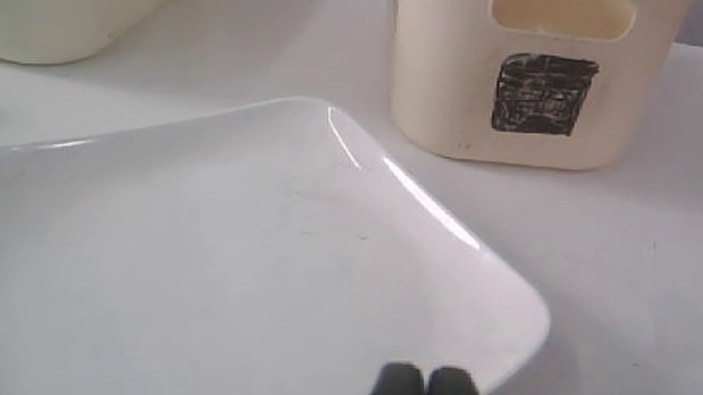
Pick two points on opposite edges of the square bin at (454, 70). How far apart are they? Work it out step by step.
Physical size ≈ 15.9 cm
Edges: (395, 13), (682, 18)
Apparent size = √((682 − 395)² + (18 − 13)²) = 287 px
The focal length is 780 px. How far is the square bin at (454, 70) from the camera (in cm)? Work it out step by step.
Distance from the camera = focal length × physical size / apparent size = 780 × 15.9 / 287 = 43.2 cm
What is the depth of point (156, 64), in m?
0.552
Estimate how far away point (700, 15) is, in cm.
78.3
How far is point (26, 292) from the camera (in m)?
0.356
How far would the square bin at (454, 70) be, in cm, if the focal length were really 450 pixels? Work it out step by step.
Distance from the camera = focal length × physical size / apparent size = 450 × 15.9 / 287 = 24.9 cm
